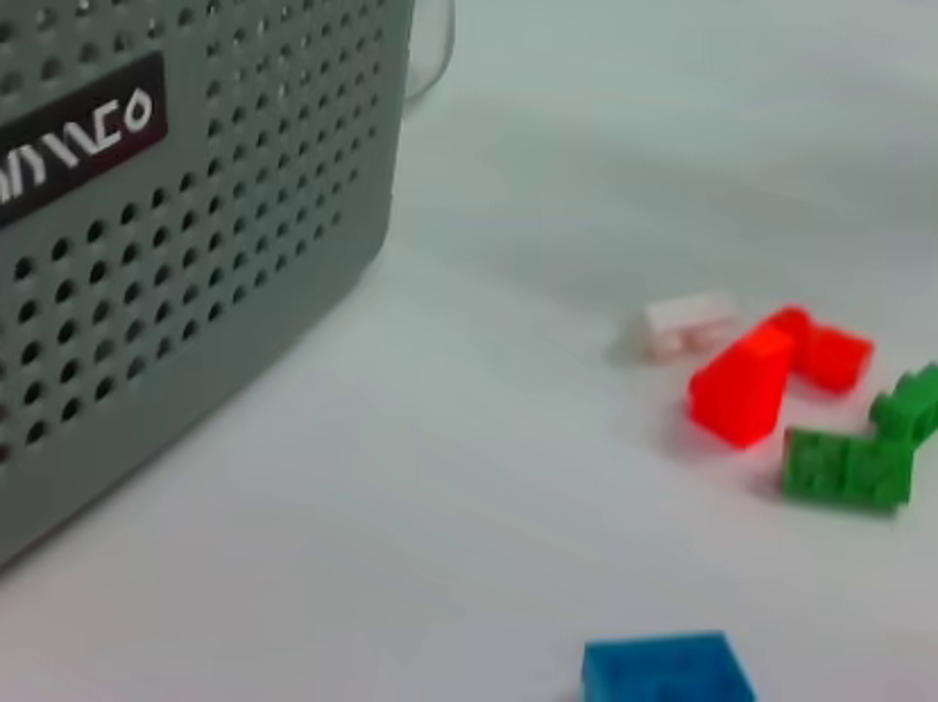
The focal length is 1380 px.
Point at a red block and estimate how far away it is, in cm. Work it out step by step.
Location: (735, 395)
Edge pixels: (702, 427), (794, 357)
Size in the image = sqrt((794 - 702)^2 + (427 - 357)^2) = 116 px
Physical size ≈ 3.3 cm
Distance = focal length * physical size / size in the image = 1380 * 3.3 / 116 = 39.3 cm
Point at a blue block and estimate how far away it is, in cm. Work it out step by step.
Location: (694, 666)
Edge pixels: (583, 666), (739, 666)
Size in the image = 739 - 583 = 156 px
Physical size ≈ 3.3 cm
Distance = focal length * physical size / size in the image = 1380 * 3.3 / 156 = 29.2 cm
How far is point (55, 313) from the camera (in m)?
0.296
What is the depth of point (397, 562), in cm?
33.3
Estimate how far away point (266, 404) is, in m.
0.386
